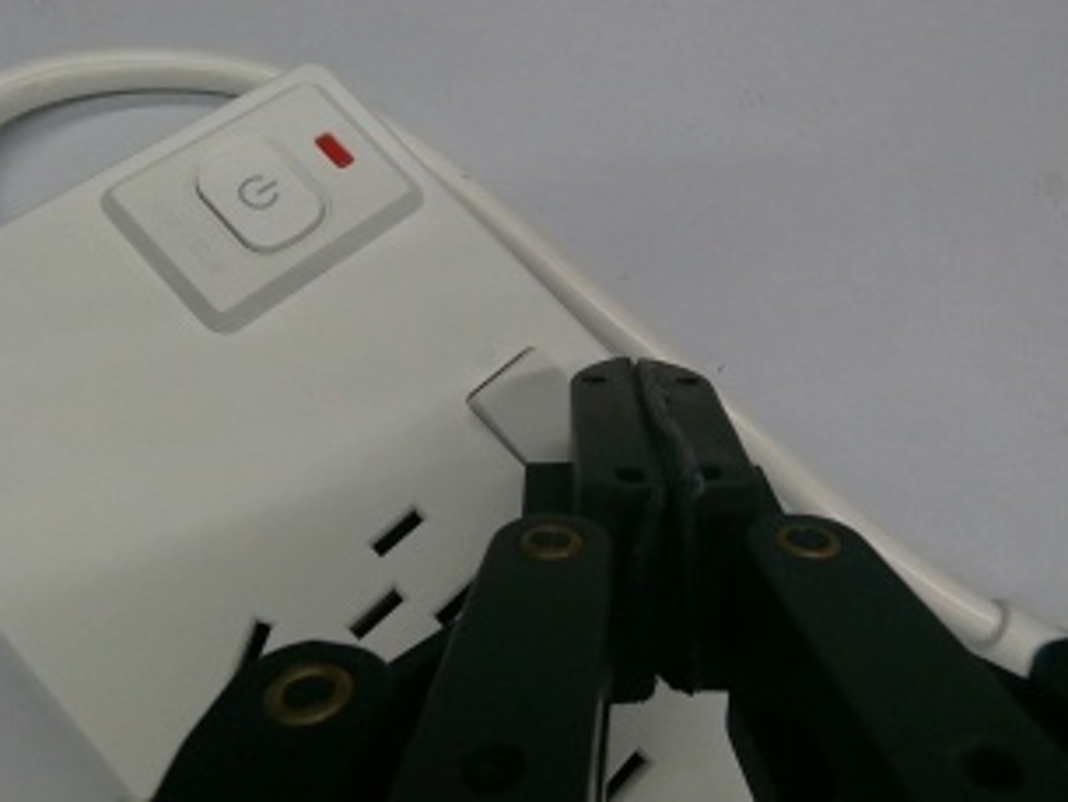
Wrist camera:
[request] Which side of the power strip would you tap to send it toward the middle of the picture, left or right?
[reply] left
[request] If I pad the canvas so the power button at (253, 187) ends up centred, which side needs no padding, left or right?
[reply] right
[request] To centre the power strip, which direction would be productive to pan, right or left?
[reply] left
